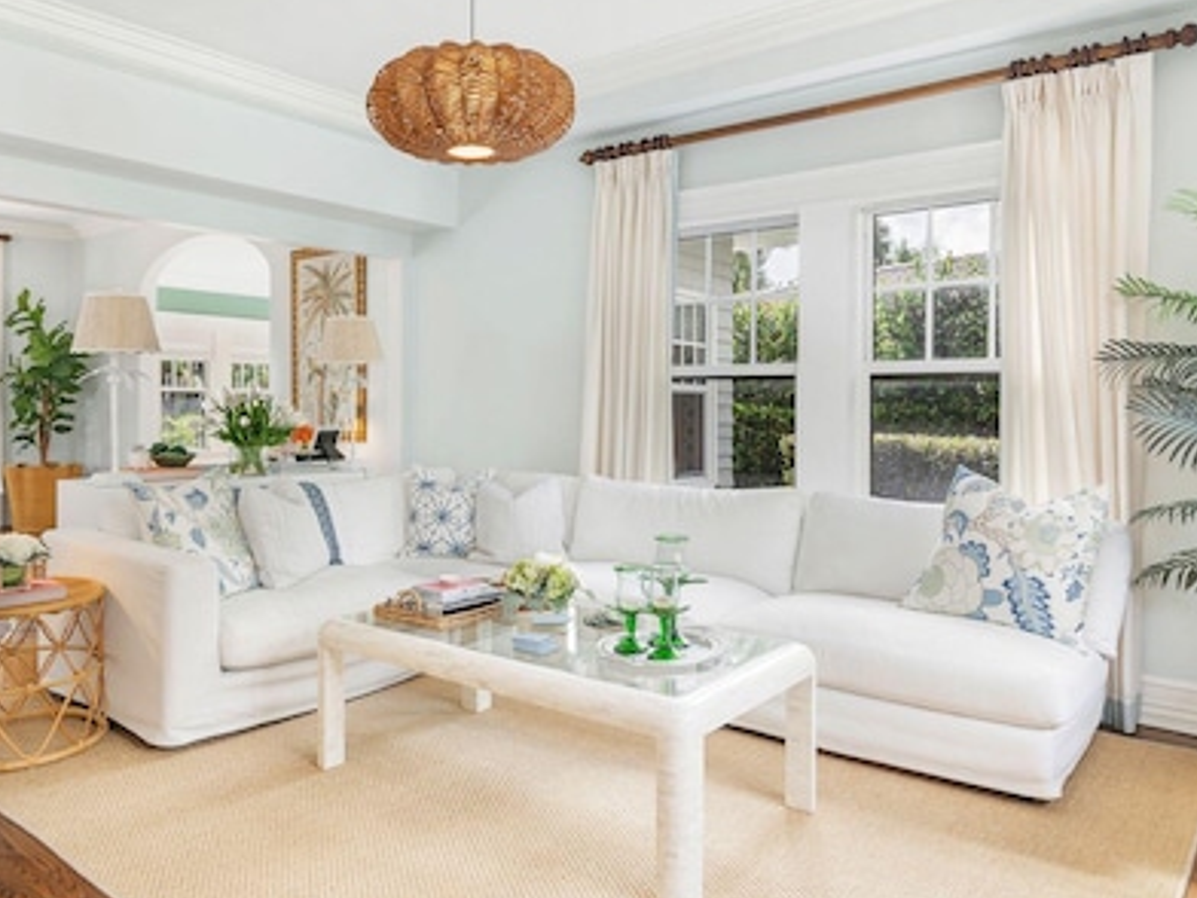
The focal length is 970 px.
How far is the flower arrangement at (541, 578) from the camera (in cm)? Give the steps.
Opposite edges: (501, 582), (580, 583)
True size ≈ 24.7 cm
Size in pixels = sqrt((580 - 501)^2 + (583 - 582)^2) = 79 px
Distance from the camera = focal length * true size / size in pixels = 970 * 24.7 / 79 = 303.3 cm
